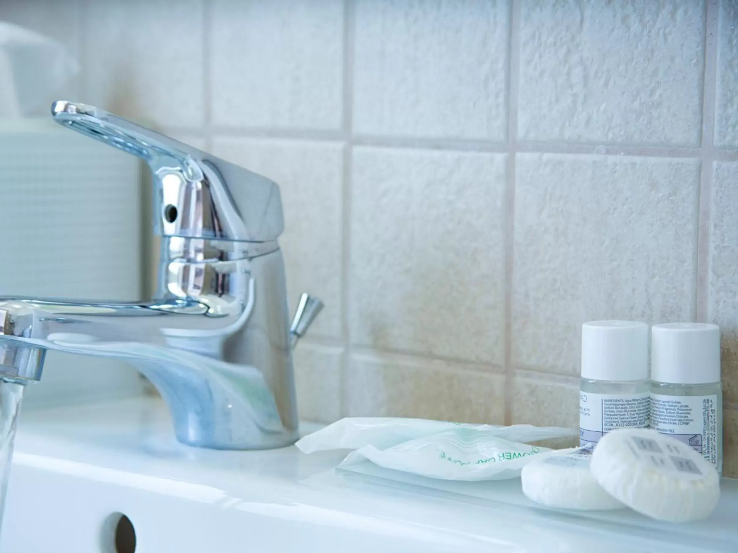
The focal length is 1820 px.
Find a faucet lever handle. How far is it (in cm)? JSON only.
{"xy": [186, 180], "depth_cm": 83.0}
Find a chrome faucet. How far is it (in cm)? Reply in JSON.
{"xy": [190, 304], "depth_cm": 83.7}
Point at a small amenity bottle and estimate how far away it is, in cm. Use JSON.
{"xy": [687, 386], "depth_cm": 76.5}
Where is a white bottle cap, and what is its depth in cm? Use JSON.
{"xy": [615, 350], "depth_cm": 76.7}
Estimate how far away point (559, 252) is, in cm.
83.0
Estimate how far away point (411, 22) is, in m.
0.872
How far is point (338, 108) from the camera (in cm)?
90.4
